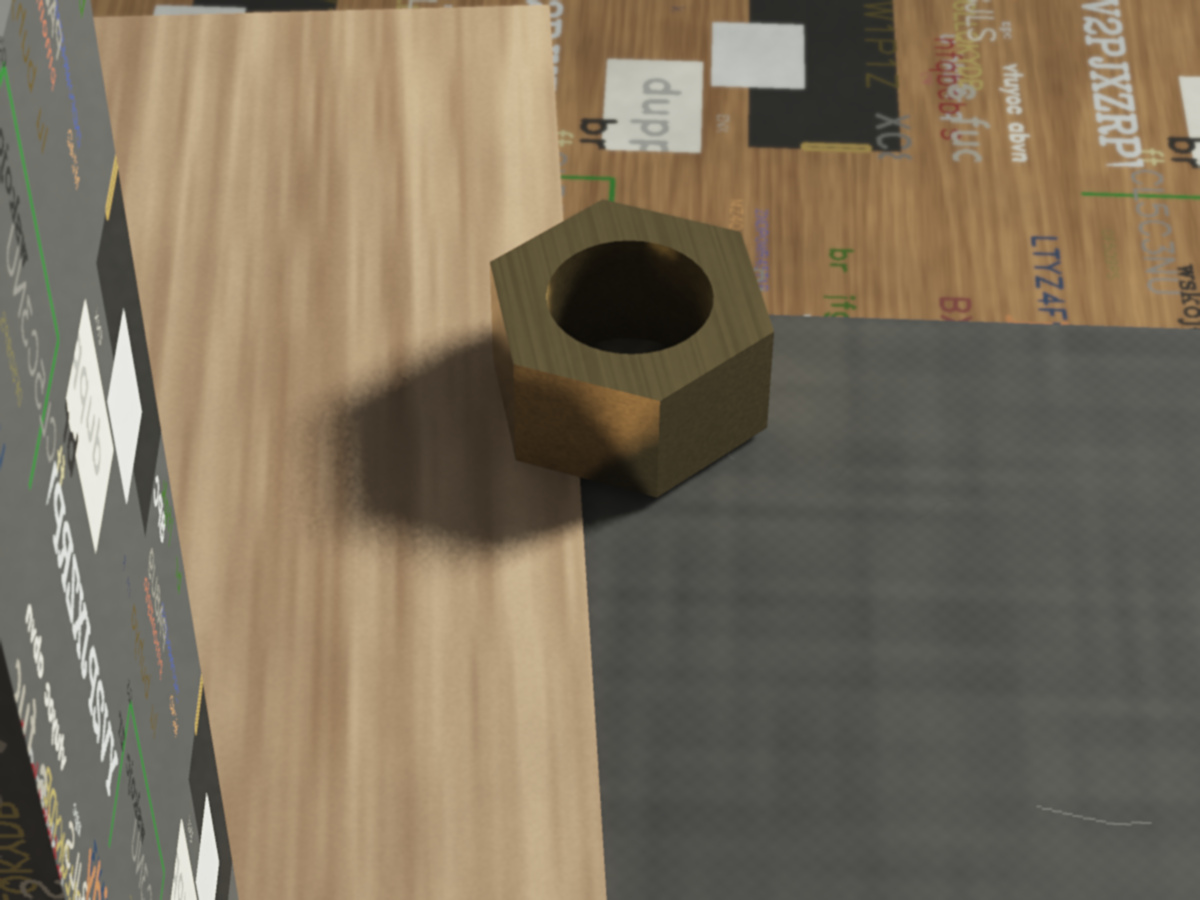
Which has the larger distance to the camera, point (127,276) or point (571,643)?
point (571,643)
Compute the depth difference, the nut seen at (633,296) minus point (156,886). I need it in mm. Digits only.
142
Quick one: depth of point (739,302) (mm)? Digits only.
387
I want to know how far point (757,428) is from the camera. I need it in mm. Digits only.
395
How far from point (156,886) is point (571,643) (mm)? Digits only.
114
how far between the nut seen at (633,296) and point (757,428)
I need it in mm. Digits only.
29
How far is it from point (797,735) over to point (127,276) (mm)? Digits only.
144
